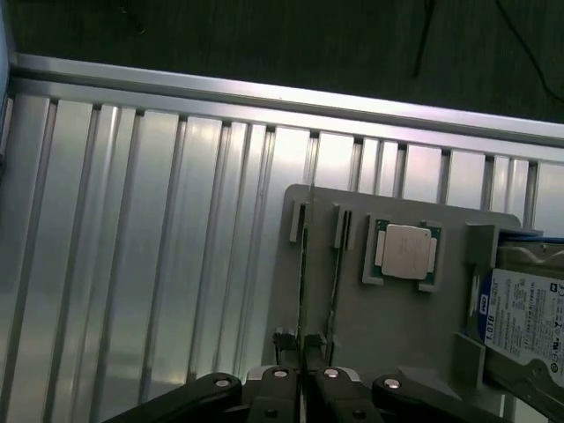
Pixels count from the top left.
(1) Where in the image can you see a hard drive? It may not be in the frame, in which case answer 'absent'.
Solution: <529, 318>
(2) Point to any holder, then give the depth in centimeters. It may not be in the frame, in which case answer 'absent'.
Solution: <387, 336>, 29.1 cm
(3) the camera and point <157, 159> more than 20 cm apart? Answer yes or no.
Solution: Yes.
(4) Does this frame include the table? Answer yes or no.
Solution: Yes.
